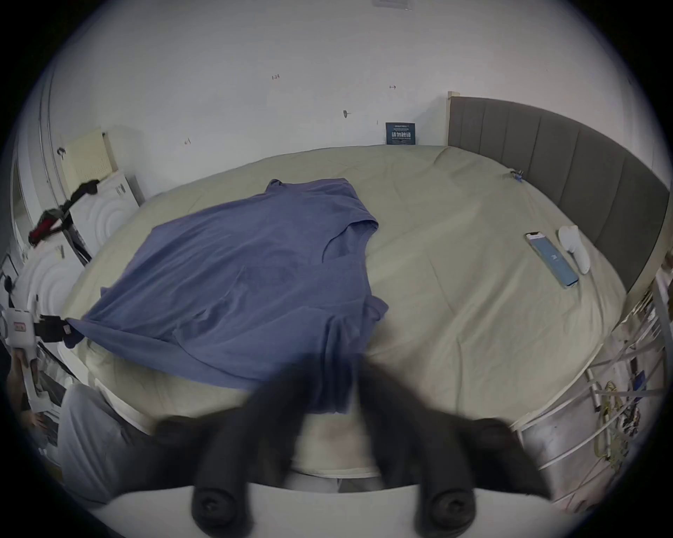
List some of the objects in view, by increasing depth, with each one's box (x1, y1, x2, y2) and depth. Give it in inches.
- small blue object: [68, 179, 387, 412], 9.6 in
- dark blue box: [386, 122, 415, 145], 36.3 in

